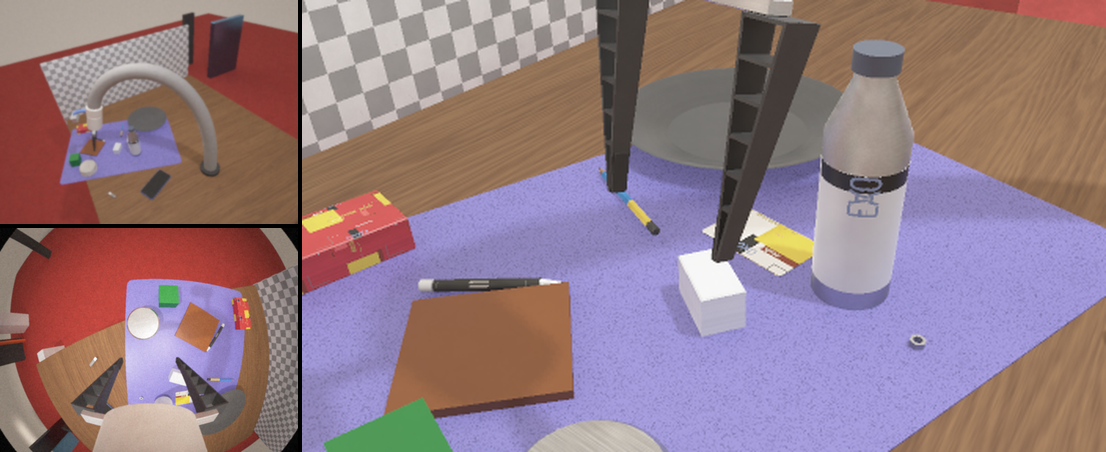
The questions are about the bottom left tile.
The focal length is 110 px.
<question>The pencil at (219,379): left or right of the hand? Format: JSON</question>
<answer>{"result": "right"}</answer>
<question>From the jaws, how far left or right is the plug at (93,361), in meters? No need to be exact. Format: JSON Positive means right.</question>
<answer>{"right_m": -0.18}</answer>
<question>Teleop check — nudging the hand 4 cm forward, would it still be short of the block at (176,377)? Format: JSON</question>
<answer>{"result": true}</answer>
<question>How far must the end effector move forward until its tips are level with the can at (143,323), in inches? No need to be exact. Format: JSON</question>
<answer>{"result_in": 5}</answer>
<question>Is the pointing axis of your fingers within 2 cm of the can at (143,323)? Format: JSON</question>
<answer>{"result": false}</answer>
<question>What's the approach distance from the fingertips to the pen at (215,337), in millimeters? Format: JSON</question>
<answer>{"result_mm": 127}</answer>
